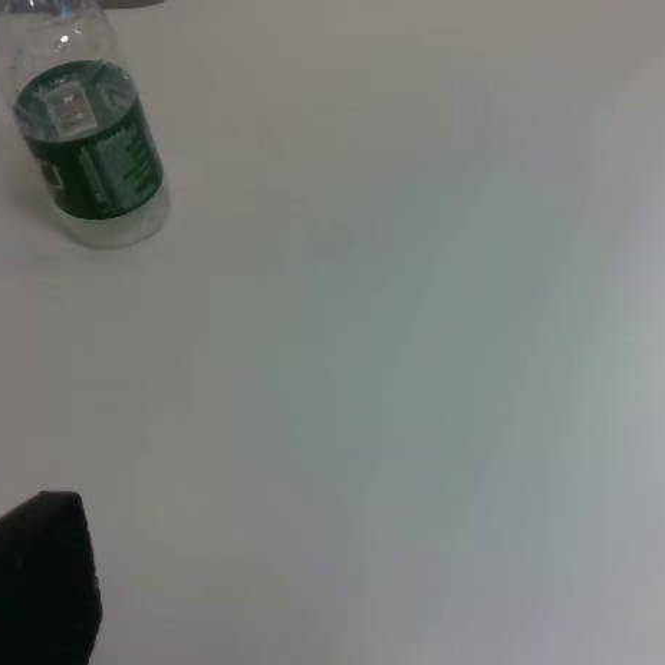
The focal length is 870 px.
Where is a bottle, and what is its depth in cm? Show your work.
Pixel: (68, 86)
Opposite edges: (24, 134), (137, 92)
Size in pixels = √((137 - 24)² + (134 - 92)²) = 121 px
Physical size ≈ 5.0 cm
Distance = focal length · physical size / size in pixels = 870 · 5.0 / 121 = 36.0 cm
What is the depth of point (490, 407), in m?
0.405
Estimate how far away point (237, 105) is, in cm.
52.8
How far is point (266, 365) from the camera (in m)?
0.410
